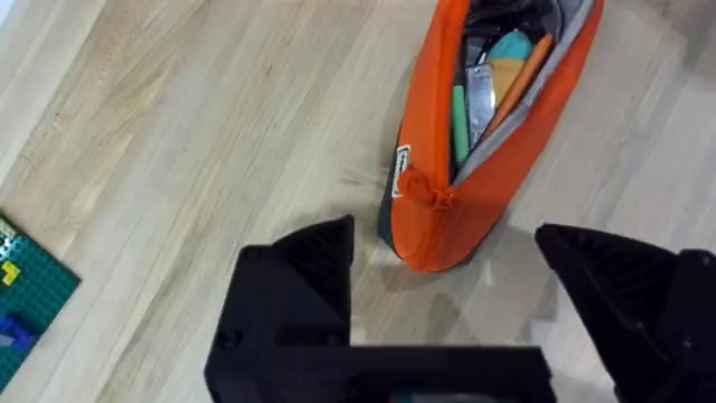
Q1. Looking at this photo, what's the depth of the spot at (41, 211)?
A1. Somewhere near 0.368 m.

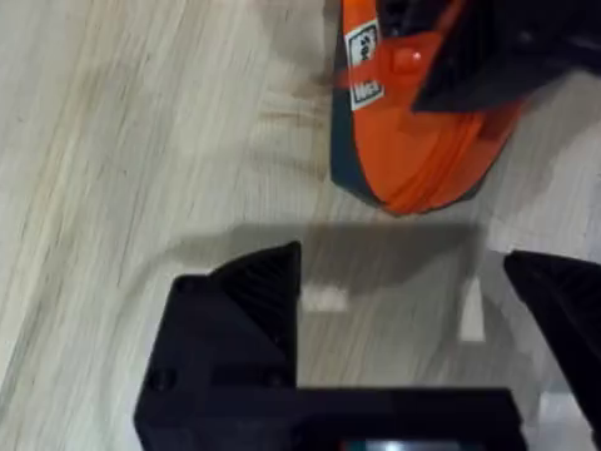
Q2. Looking at this photo, what's the depth of the spot at (554, 168)?
A2. Somewhere near 0.243 m.

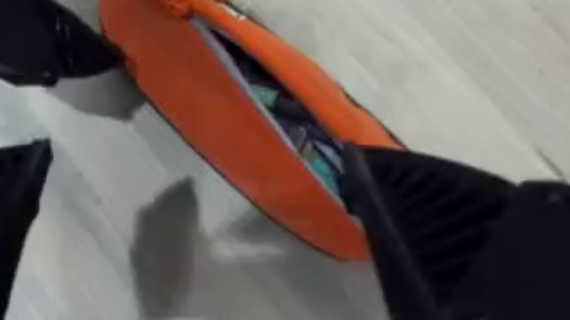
Q3. Looking at this photo, what's the depth of the spot at (506, 25)?
A3. Somewhere near 0.422 m.

